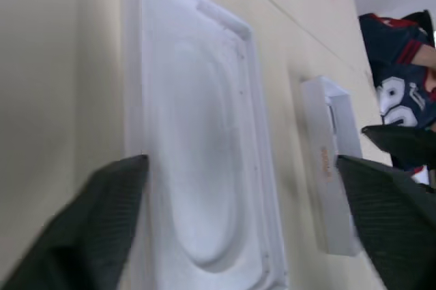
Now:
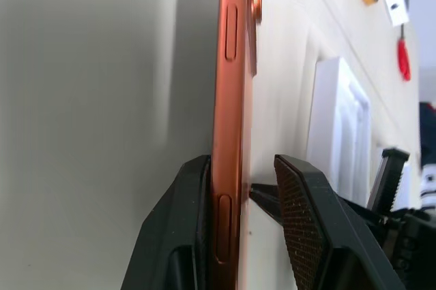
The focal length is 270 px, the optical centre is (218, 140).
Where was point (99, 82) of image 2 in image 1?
out of view
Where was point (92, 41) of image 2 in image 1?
out of view
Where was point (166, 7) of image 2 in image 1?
out of view
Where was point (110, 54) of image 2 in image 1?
out of view
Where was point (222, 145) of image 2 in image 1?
moved
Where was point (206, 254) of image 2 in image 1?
on the gripper
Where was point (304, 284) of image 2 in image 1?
on the gripper
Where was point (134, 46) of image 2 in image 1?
out of view
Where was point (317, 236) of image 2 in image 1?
on the gripper
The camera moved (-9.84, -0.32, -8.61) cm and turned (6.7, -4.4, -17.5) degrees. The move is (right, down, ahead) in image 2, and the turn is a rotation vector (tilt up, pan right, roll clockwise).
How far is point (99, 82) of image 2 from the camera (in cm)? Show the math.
Match in image 1: out of view, so can't triangulate
Estimated depth: about 10.1 cm
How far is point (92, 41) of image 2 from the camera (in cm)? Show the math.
Match in image 1: out of view, so can't triangulate
Estimated depth: about 9.9 cm
